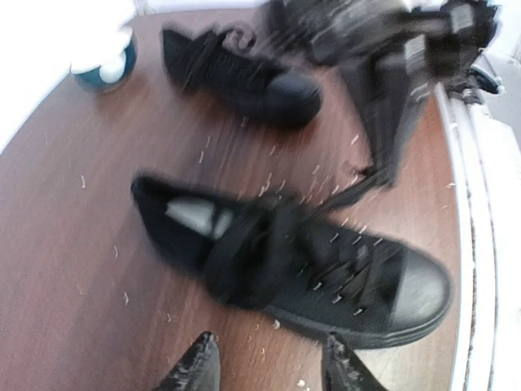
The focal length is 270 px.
In this shot, the vertical image direction of the insole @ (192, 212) with respect to the shoe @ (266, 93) is down.
Looking at the insole, you'd find the gripper off to the right in this shot.
